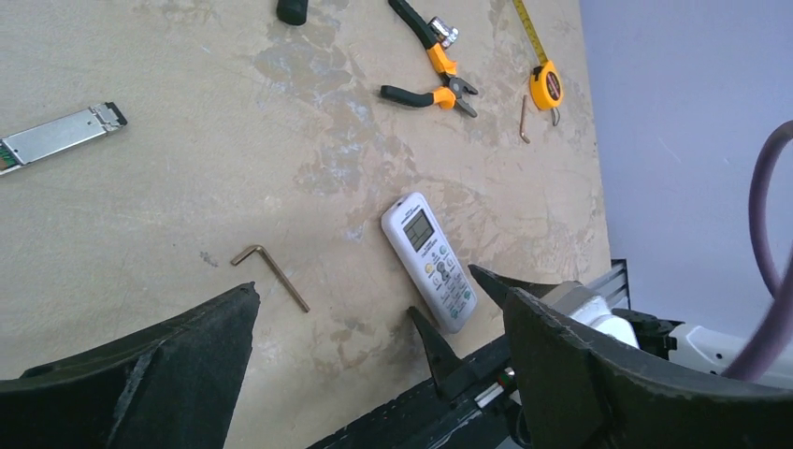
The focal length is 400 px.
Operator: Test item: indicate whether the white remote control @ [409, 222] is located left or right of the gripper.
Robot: right
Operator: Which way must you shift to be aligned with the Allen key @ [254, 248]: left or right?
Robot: left
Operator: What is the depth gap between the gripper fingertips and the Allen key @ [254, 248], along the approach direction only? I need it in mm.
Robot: 82 mm
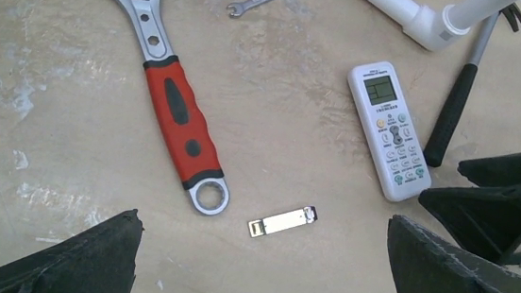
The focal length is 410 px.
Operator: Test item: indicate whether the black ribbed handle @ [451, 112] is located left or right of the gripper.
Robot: right
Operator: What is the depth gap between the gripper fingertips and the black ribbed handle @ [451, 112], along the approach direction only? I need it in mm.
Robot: 228 mm
